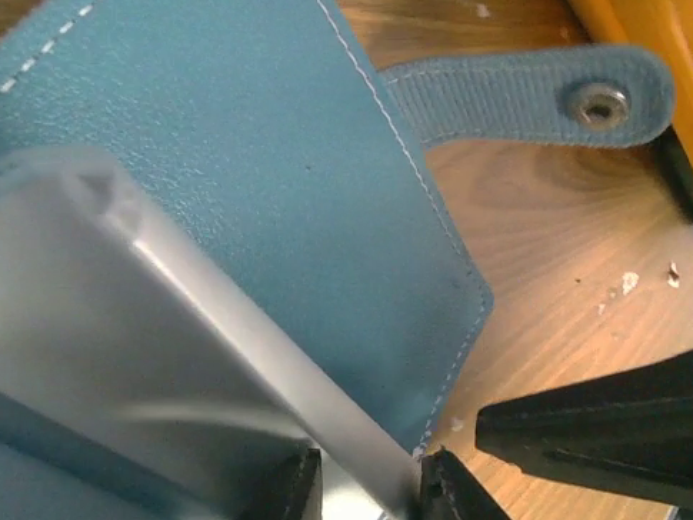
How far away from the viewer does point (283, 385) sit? About 0.085 meters
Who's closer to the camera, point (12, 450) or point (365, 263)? Point (12, 450)
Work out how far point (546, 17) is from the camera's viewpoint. About 0.168 meters
